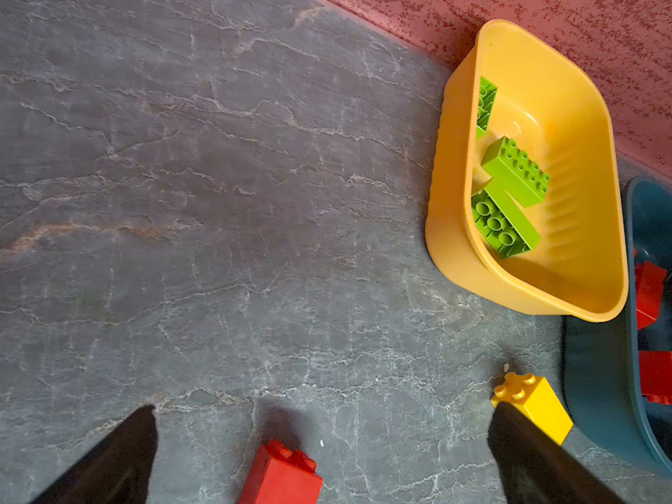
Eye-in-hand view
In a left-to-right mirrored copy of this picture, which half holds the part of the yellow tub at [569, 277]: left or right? Left
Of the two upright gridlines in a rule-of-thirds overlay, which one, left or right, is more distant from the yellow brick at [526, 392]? Left
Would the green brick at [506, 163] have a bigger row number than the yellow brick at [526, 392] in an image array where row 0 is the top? No
